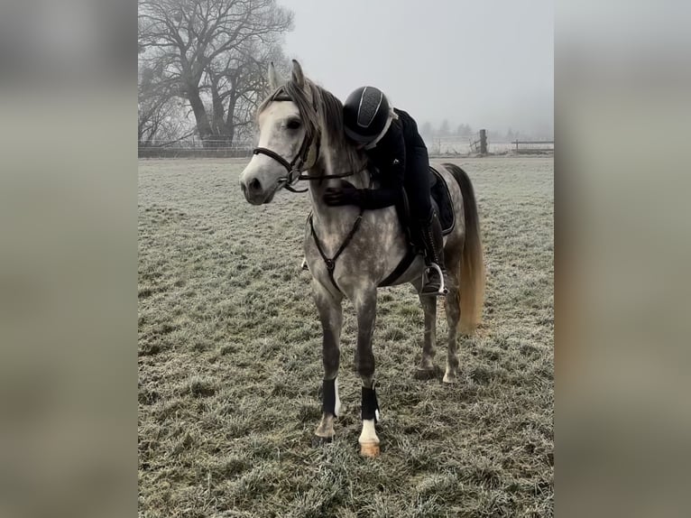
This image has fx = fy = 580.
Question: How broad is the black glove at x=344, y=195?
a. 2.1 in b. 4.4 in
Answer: b

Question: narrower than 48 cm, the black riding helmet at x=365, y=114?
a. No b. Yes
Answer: b

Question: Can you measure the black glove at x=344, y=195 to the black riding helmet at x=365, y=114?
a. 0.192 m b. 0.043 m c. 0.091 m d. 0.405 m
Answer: d

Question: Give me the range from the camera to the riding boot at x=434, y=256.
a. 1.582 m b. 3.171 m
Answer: b

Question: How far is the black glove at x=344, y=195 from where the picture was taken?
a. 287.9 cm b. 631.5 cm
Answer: a

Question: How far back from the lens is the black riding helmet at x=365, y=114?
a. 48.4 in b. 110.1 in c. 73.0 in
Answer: b

